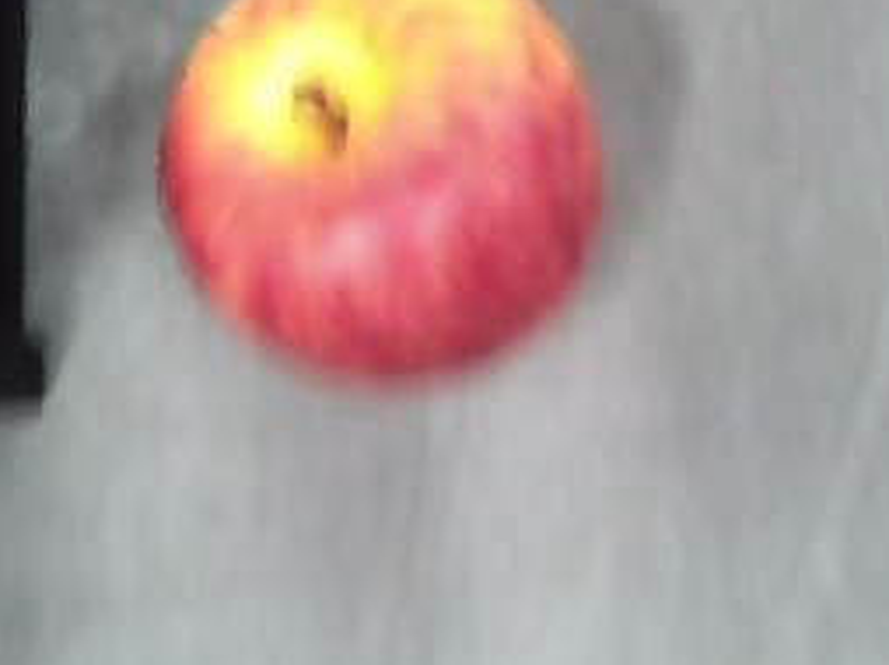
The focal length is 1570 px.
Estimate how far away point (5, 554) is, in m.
0.325
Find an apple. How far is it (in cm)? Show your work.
Location: (383, 148)
Edge pixels: (212, 294), (554, 28)
Apparent size = √((554 - 212)² + (294 - 28)²) = 433 px
Physical size ≈ 7.2 cm
Depth = focal length × physical size / apparent size = 1570 × 7.2 / 433 = 26.1 cm
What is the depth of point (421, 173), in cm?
24.9
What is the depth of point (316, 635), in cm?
30.2
